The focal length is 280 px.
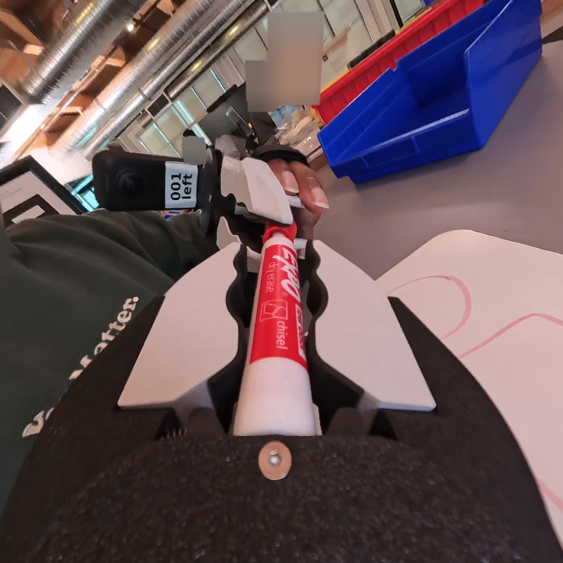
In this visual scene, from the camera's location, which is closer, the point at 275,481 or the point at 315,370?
the point at 275,481

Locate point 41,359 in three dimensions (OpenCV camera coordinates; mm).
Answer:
(-175, 55, 204)

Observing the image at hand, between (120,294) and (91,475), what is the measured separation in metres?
0.256

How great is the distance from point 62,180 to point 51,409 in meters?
6.086

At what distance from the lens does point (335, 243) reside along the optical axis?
35.3cm

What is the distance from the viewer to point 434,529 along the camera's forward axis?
0.148 feet

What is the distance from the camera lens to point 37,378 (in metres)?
0.195

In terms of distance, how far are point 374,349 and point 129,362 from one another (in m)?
0.064

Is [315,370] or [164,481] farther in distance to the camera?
[315,370]

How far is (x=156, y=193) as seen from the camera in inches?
8.93

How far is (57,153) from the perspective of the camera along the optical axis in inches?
182.79

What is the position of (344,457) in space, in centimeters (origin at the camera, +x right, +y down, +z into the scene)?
(1.1, 3.1, 5.2)

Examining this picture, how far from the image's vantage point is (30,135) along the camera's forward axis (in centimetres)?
340.7

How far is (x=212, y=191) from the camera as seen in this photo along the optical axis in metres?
0.211

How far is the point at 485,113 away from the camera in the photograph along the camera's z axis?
0.986 ft

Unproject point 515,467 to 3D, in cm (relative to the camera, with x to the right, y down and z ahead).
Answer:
(4.3, 3.4, 5.6)

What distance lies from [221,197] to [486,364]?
20.0 centimetres

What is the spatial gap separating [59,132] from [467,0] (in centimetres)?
634.7

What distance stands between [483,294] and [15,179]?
82.3cm

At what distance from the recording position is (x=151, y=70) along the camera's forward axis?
4314 millimetres
